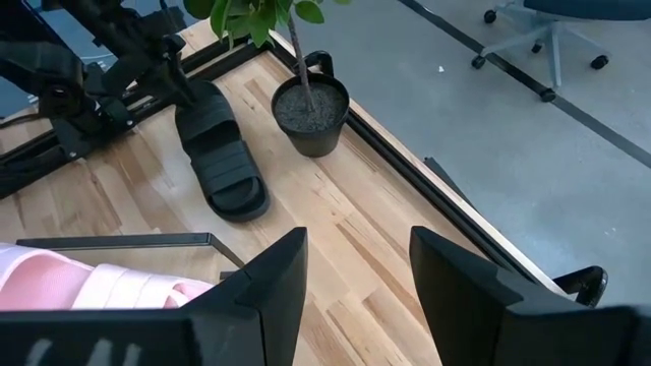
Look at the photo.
1. Gripper tips nearest to the plant pot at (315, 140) or the pink slide at (48, 283)? Answer in JSON.
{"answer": "pink slide"}
